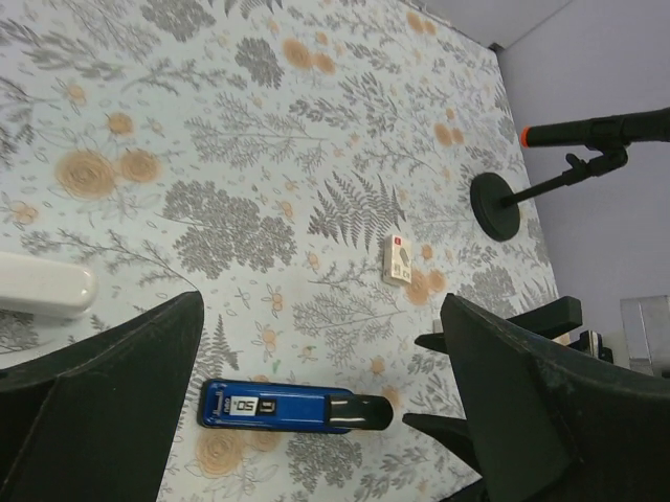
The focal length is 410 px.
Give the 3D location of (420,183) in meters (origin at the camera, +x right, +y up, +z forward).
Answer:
(0.128, 0.098, 0.562)

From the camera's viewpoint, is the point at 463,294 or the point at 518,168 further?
the point at 518,168

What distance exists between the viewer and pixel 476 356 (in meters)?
0.12

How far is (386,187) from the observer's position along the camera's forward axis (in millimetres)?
518

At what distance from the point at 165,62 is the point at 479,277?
18.71 inches

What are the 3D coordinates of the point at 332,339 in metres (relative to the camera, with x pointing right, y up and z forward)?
(0.006, -0.084, 0.410)

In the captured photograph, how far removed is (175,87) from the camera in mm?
379

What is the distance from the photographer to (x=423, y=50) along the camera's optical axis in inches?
25.89

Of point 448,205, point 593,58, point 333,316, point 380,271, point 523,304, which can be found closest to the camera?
point 333,316

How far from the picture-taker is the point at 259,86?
0.44 m

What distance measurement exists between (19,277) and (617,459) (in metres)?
0.28

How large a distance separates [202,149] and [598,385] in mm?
369

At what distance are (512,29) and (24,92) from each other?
0.85 meters

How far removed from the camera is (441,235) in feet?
1.84

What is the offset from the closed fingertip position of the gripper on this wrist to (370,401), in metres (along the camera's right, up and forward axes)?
(0.037, -0.103, 0.188)

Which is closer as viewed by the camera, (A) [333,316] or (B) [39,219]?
(B) [39,219]

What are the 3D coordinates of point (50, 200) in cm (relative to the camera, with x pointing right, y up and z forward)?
(-20.1, 4.0, 29.5)

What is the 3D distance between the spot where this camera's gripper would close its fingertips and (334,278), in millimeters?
283

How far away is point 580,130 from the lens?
0.56 m

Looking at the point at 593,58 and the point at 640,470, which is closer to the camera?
the point at 640,470

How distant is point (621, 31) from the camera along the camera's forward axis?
69.4 cm

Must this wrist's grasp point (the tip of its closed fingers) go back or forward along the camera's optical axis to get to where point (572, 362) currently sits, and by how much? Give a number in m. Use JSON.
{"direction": "back", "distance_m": 0.065}

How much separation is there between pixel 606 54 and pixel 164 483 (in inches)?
35.44

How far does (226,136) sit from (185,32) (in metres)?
0.11

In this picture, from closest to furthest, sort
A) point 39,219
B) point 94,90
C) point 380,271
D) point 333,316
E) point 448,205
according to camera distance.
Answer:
point 39,219 → point 94,90 → point 333,316 → point 380,271 → point 448,205

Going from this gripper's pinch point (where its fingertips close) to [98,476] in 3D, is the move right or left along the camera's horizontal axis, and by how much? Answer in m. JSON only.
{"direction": "left", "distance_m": 0.045}

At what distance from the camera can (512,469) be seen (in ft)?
0.31
